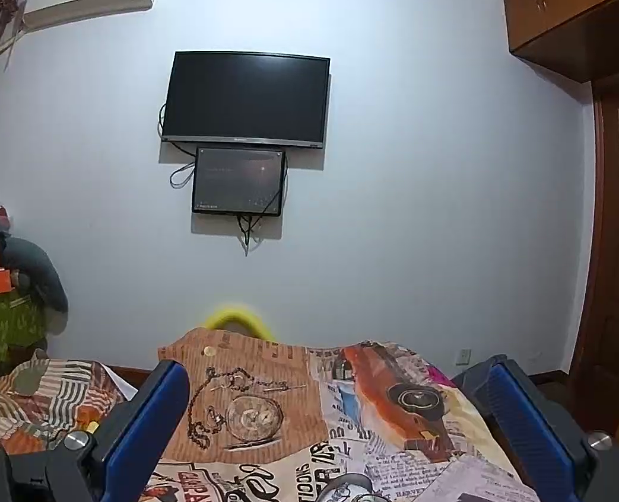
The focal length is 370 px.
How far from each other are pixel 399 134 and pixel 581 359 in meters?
1.769

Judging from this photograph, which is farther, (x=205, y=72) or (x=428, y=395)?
(x=205, y=72)

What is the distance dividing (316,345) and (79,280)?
1.217m

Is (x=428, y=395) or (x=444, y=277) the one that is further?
(x=444, y=277)

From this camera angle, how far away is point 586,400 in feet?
5.231

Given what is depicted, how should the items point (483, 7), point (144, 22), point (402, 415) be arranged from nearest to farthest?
point (402, 415) < point (144, 22) < point (483, 7)

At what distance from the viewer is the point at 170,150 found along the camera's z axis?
1530mm

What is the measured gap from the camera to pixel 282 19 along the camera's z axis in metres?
1.515

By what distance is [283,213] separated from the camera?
63.76 inches

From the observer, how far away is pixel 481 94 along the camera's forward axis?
166.1 cm

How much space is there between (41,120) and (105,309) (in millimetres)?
1041

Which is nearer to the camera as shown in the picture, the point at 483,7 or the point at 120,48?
the point at 120,48

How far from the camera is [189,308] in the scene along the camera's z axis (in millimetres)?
1612

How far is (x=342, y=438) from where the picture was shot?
25.12 inches

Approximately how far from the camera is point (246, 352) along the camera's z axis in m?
0.943

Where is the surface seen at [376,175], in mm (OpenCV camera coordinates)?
(307, -350, 1649)

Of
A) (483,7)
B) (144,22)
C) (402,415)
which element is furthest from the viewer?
(483,7)

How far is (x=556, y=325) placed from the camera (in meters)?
1.886

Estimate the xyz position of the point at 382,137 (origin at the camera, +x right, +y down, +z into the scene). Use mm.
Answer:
(335, -533, 1632)

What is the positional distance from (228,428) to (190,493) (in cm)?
28.5

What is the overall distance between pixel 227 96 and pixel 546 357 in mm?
2358

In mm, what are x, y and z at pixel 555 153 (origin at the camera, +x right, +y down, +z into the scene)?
(1436, -591, 1748)

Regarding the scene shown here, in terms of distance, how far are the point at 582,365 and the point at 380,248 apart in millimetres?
1539
